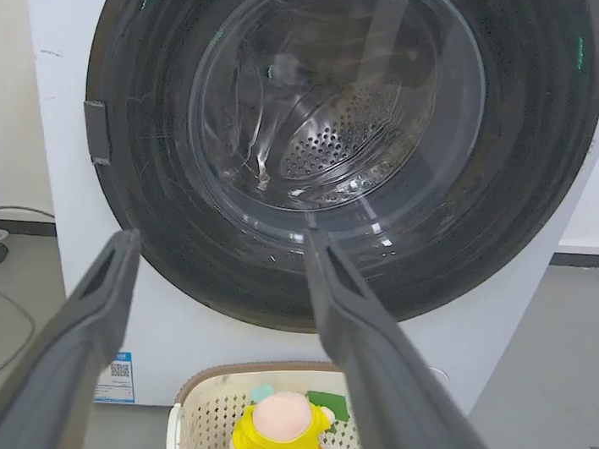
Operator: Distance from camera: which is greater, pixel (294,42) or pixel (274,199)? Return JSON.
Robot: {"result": "pixel (274,199)"}
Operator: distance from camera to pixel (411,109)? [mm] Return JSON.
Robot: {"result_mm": 489}
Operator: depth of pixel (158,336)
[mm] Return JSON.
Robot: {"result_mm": 542}
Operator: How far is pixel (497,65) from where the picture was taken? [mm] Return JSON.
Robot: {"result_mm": 429}
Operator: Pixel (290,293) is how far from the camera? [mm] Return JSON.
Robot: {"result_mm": 499}
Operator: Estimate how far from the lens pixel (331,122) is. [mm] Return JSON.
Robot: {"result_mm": 484}
